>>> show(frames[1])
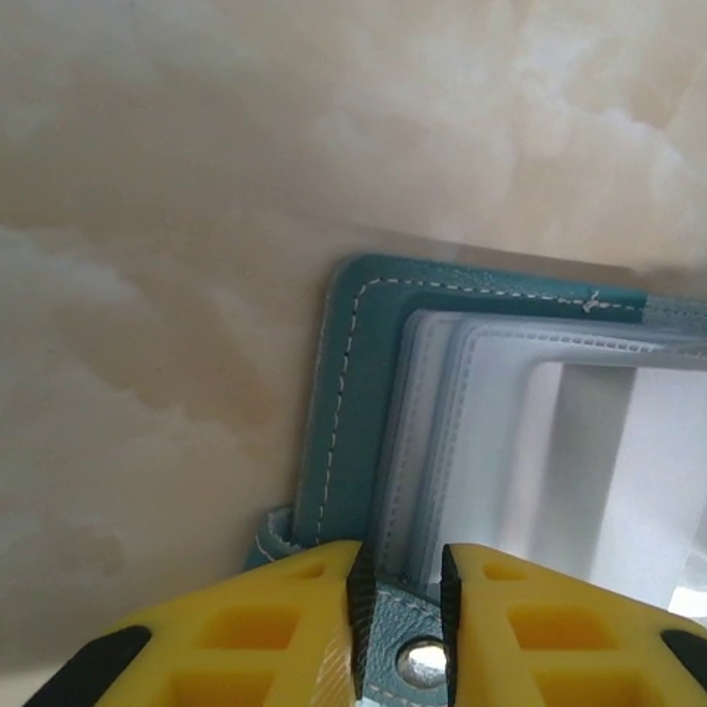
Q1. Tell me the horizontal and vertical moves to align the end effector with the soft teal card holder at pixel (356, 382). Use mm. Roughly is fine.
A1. Move the gripper 7 millimetres to the left and 31 millimetres up.

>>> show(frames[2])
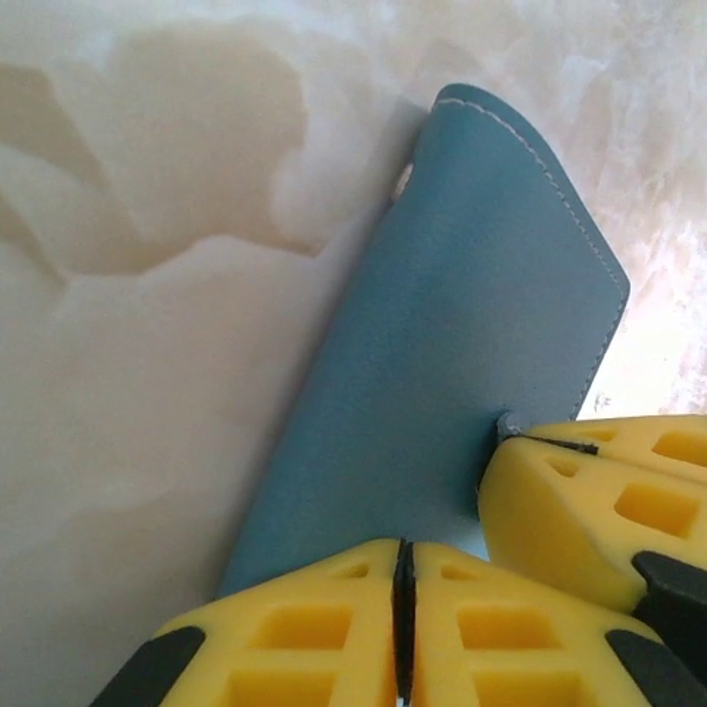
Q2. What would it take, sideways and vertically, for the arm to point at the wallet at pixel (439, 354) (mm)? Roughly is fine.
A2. Move the gripper 5 millimetres to the right and 32 millimetres up.

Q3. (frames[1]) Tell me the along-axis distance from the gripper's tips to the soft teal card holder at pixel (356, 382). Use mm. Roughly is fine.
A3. That'd be 6 millimetres.

